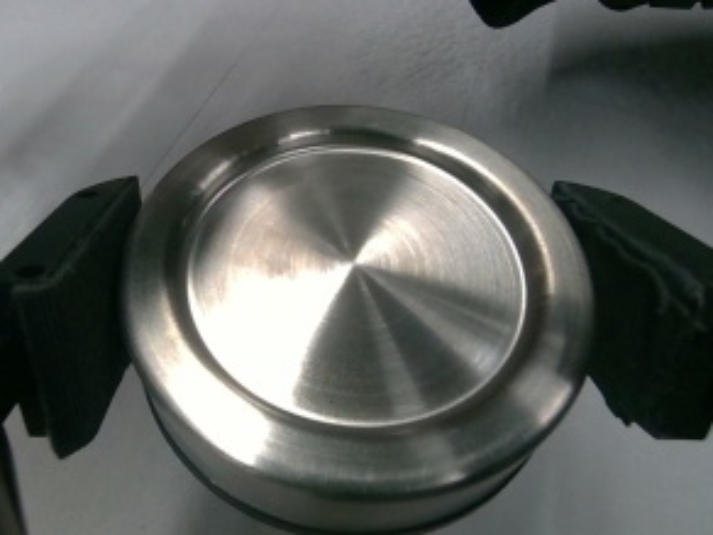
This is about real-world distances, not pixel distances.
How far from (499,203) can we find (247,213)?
4.4cm

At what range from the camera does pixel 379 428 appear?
7.1 centimetres

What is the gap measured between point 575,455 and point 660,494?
0.02 metres

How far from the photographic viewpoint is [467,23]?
235 millimetres

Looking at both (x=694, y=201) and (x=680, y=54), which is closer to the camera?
(x=694, y=201)

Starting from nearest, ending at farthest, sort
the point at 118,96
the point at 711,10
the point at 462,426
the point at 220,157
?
1. the point at 462,426
2. the point at 220,157
3. the point at 118,96
4. the point at 711,10

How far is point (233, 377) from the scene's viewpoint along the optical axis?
73 millimetres

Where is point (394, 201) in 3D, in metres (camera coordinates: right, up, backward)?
(0.006, 0.012, -0.094)

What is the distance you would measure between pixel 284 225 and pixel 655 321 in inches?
2.29

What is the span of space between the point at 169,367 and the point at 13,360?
22 millimetres

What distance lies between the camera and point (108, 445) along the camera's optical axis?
0.407 ft

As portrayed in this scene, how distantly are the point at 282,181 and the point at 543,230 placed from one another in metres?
0.04

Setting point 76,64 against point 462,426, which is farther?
point 76,64

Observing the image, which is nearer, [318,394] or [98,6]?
[318,394]

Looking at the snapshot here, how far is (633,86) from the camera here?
22.1 cm

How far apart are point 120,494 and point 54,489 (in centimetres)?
1.6

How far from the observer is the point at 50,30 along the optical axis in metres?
0.21

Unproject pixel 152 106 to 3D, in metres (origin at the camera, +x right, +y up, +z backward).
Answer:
(-0.075, 0.059, -0.187)

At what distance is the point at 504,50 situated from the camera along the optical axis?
0.744ft

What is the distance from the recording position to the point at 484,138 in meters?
0.20

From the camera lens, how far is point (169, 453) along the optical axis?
0.12 m

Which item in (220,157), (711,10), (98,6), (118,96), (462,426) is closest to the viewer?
(462,426)

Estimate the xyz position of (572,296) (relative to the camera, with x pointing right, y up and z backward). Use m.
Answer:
(0.033, -0.004, -0.084)
